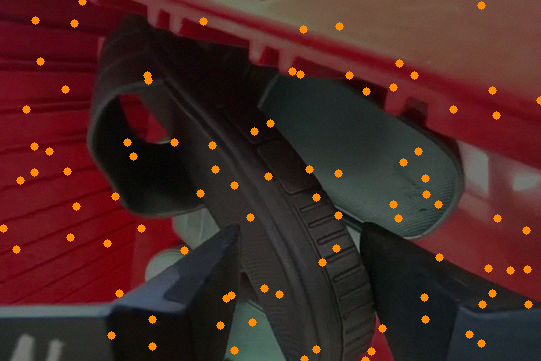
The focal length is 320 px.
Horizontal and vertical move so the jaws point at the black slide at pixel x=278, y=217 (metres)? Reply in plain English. The planar move that aligns the end effector with the black slide at pixel x=278, y=217 is 0.010 m left and 0.014 m up.
